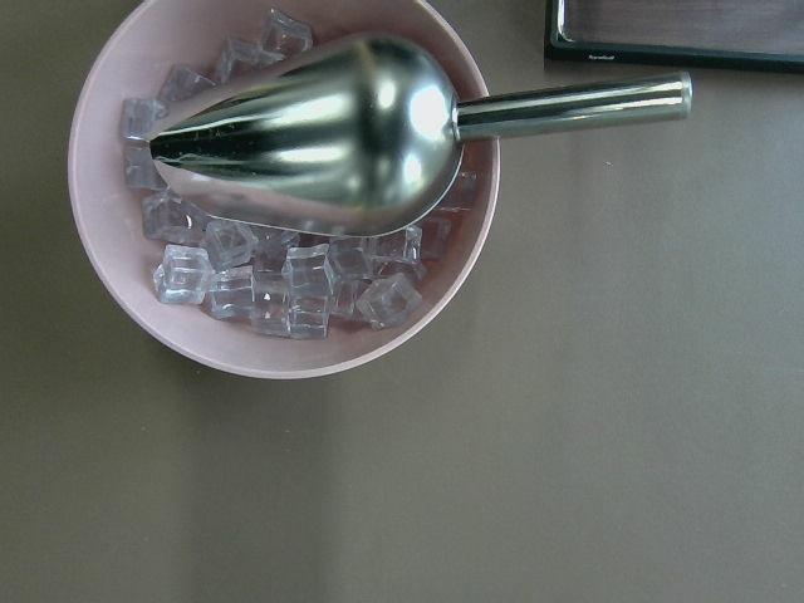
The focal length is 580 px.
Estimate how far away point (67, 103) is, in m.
0.369
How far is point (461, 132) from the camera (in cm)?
25.6
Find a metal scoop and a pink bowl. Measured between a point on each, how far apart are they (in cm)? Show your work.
Metal scoop: at (336, 141), depth ≈ 25.6 cm
Pink bowl: at (168, 32), depth ≈ 28.8 cm
Offset in the image plane ≈ 10.7 cm
Depth offset = 28.8 - 25.6 = 3.2 cm
Total distance = √(offset in the image plane² + depth offset²) = √(10.7² + 3.2²) = 11.2 cm
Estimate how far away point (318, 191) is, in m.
0.266
